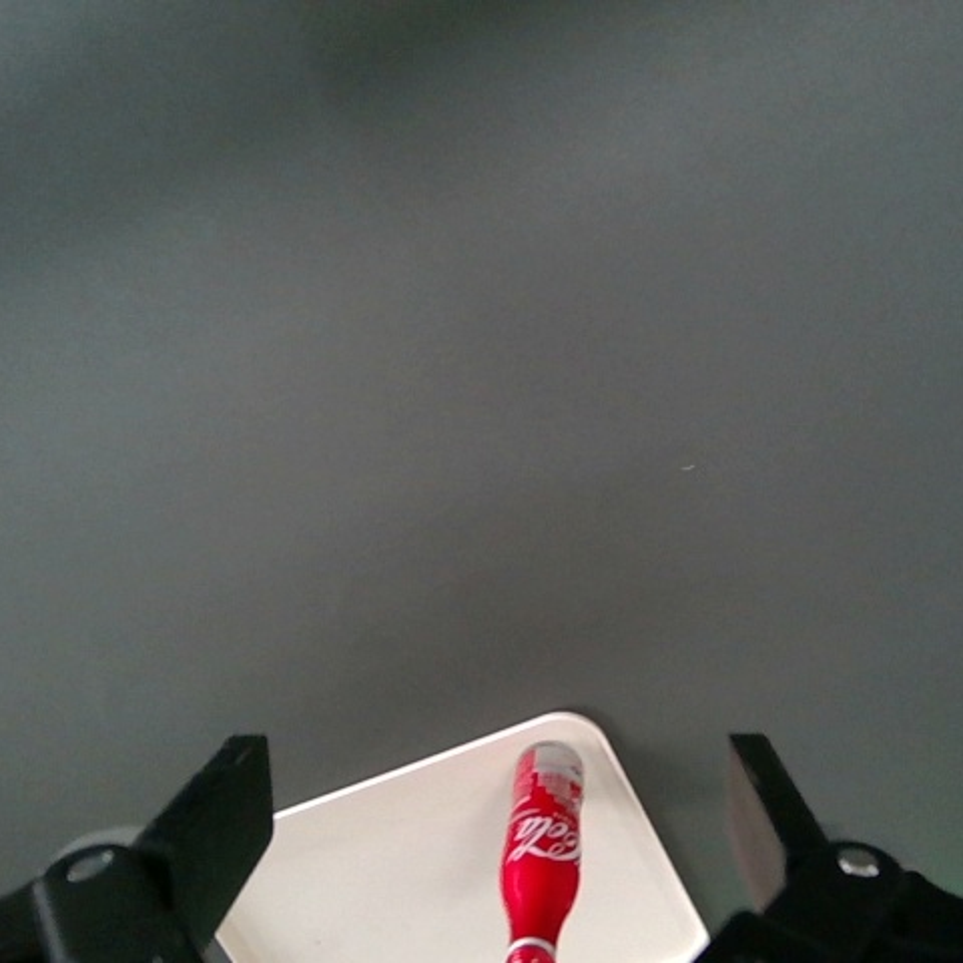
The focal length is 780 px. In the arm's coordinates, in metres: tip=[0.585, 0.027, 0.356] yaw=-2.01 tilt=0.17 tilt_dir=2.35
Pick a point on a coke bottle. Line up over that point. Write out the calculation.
Coke bottle: at (540, 851)
Going straight down, the gripper lands at: (558, 406)
Offset right in the image ≈ -0.010 m
Offset up in the image ≈ -0.262 m
Image right, in the arm's axes = (cos(yaw), sin(yaw)) = (cos(-2.01), sin(-2.01)) = (-0.425, -0.905)
Image up, in the arm's axes = (-sin(yaw), cos(yaw)) = (0.905, -0.425)
Move = offset right · image right + offset up · image up = -0.010 · (-0.425, -0.905) + (-0.262) · (0.905, -0.425) = (-0.233, 0.120) m
Target = tip + move = (0.585, 0.027) + (-0.233, 0.120) = (0.352, 0.147) m
Length of the move = √((-0.233)² + 0.120²) = 0.262 m
Lined up before the move (within 0.02 m)? 0.262 ≥ 0.02, so no
